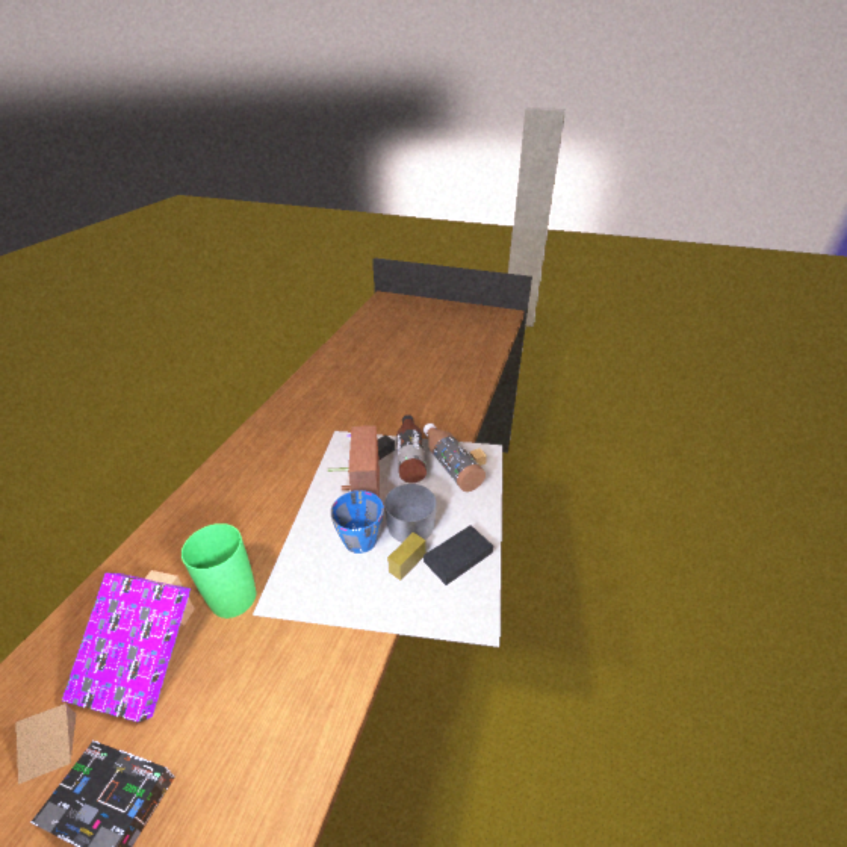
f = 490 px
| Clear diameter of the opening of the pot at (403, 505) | 0.10 meters |
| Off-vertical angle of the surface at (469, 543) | 90° |
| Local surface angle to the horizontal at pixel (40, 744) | 27° |
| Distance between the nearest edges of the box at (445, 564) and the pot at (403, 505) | 0.04 meters |
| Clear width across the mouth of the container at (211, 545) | 0.09 meters |
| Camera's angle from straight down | 52° |
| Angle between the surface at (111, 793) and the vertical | 75° |
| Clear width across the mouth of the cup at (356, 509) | 0.09 meters |
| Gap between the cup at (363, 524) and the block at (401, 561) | 0.05 meters |
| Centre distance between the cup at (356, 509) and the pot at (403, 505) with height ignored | 0.11 meters |
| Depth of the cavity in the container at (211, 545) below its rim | 0.15 meters |
